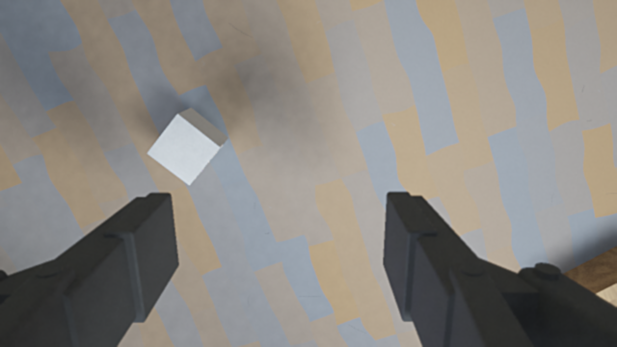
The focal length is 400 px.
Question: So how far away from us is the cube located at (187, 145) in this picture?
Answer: 0.16 m

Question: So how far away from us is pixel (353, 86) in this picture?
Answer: 0.18 m

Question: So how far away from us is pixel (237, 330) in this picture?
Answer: 0.21 m

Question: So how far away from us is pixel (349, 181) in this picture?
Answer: 0.19 m

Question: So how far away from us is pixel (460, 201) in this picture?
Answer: 0.19 m

